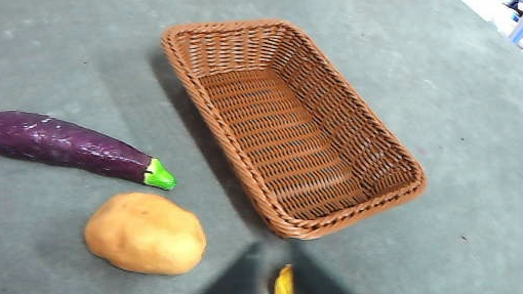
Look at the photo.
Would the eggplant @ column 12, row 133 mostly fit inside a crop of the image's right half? No.
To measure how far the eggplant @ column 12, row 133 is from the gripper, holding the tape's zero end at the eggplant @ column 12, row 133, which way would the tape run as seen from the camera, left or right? Right.
